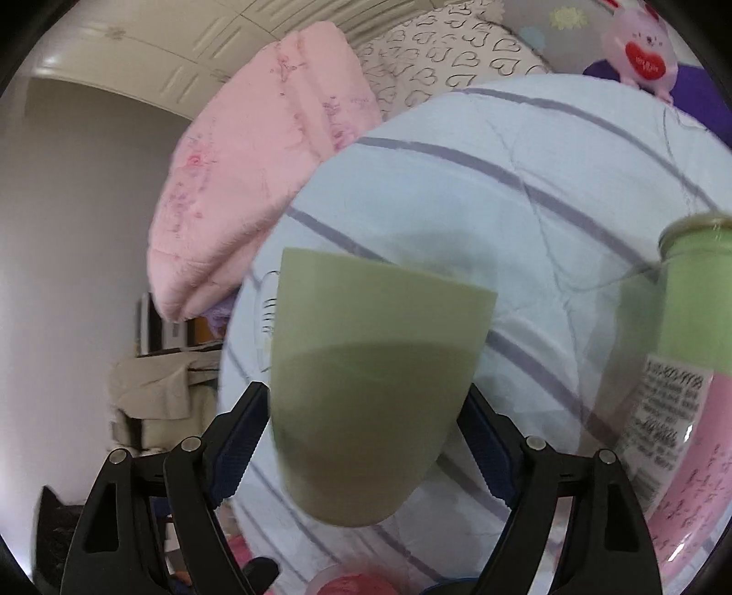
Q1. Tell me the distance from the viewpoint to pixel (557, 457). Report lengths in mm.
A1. 61 millimetres

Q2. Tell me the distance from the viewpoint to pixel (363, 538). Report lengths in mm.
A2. 135 millimetres

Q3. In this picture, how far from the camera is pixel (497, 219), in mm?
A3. 110 millimetres

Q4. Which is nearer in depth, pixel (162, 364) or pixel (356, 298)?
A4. pixel (356, 298)

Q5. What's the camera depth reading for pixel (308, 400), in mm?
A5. 85 millimetres

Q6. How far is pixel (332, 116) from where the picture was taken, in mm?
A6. 531 millimetres

